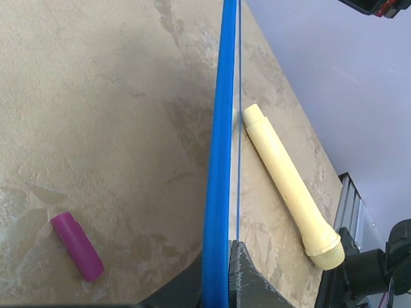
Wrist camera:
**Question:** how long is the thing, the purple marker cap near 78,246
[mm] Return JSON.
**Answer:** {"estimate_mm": 42}

